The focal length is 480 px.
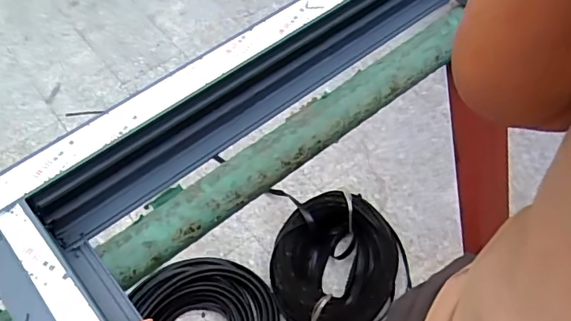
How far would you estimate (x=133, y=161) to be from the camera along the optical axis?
17.73 inches

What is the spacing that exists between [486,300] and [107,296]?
0.31 metres

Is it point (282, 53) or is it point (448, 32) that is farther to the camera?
point (448, 32)

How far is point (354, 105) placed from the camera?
0.55 metres

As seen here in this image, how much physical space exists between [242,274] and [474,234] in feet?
2.64

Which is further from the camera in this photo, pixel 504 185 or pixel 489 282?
pixel 504 185

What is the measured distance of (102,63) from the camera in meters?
2.04

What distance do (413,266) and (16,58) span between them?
1845 millimetres

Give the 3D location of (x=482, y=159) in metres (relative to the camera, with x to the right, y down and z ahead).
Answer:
(0.316, 0.001, 0.825)

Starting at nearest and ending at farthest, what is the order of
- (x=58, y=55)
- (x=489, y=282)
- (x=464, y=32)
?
(x=464, y=32) < (x=489, y=282) < (x=58, y=55)

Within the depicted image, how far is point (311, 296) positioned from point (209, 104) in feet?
3.30

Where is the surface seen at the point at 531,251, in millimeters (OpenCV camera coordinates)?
(179, 68, 371)

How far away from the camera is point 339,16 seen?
1.790 ft

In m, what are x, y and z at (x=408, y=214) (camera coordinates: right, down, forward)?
(0.412, 0.188, 1.679)

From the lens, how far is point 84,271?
416 millimetres

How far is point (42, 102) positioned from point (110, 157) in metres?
1.75

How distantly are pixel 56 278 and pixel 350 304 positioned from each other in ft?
3.72

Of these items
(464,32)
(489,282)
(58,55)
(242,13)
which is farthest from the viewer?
(242,13)

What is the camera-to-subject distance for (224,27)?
2255 mm

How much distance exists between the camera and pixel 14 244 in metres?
0.35

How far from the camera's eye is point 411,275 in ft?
5.15

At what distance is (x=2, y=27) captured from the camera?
6.993 feet

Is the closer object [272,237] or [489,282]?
[489,282]
